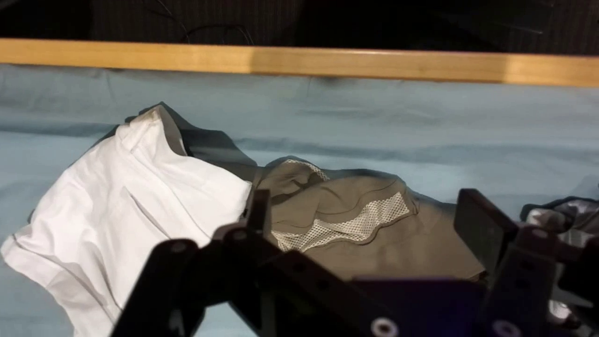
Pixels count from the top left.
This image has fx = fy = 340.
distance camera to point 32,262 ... 0.455 m
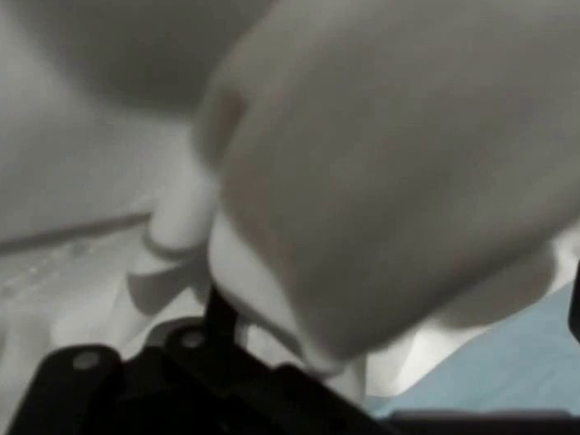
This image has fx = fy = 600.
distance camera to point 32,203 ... 0.149 m
